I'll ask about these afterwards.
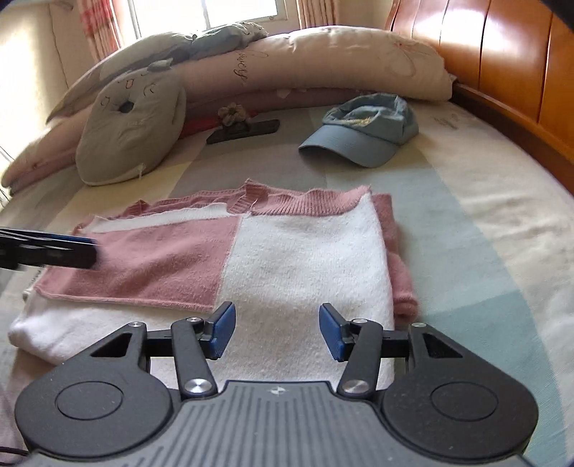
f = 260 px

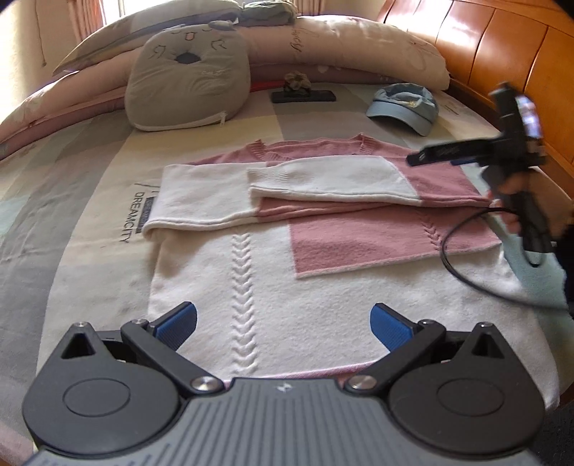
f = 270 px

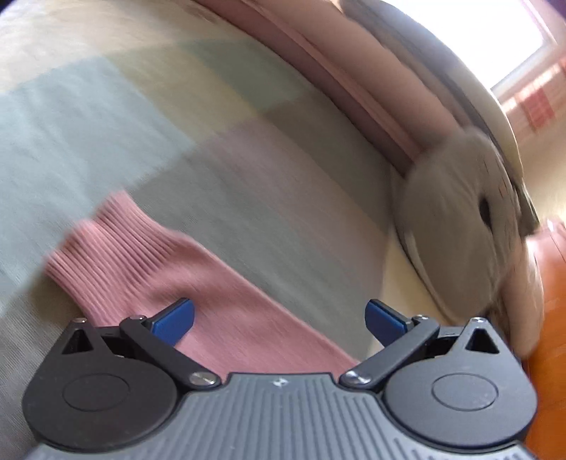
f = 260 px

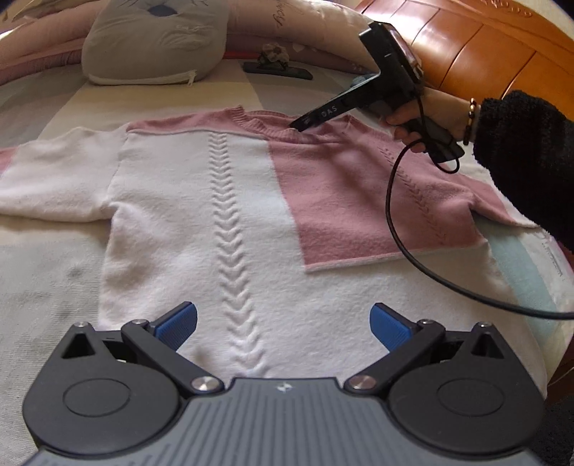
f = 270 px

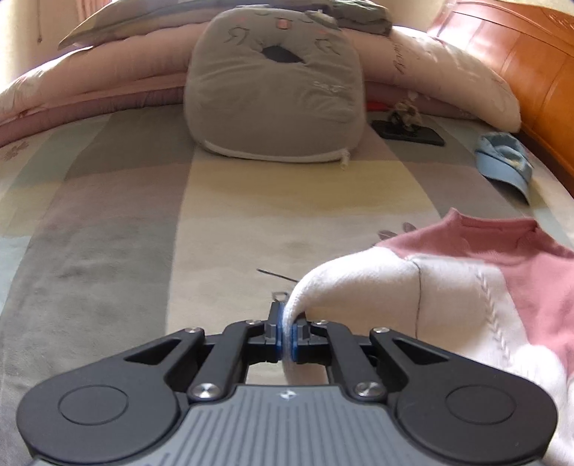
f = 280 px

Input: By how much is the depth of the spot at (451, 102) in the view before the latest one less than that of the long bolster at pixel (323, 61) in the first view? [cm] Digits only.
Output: 31.0
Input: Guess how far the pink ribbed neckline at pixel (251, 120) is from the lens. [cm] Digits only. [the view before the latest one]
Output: 33.5
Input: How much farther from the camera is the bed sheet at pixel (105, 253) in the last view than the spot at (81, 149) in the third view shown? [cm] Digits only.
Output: 11.9
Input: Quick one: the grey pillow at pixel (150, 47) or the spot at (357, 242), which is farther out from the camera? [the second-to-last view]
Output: grey pillow at pixel (150, 47)
